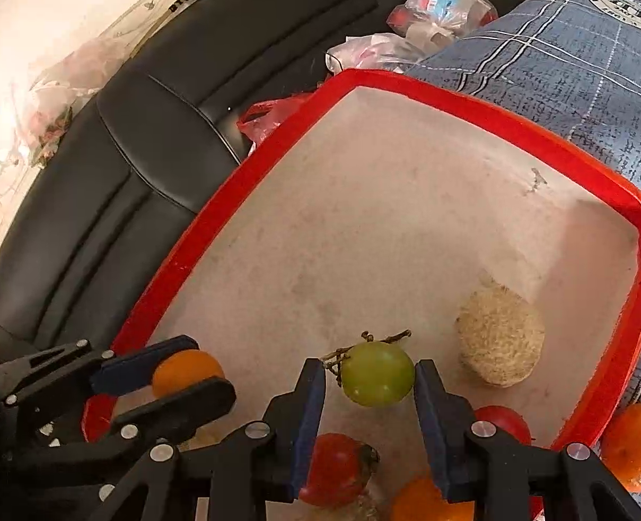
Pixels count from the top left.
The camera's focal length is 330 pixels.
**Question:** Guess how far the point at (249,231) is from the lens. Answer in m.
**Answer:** about 0.190 m

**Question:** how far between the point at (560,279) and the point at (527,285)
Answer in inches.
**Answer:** about 0.7 in

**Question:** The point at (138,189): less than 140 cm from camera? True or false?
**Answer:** true

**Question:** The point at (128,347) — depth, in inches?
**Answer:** about 6.8 in

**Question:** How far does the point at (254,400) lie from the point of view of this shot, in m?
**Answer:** about 0.149 m

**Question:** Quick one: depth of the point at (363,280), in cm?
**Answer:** about 15.3 cm

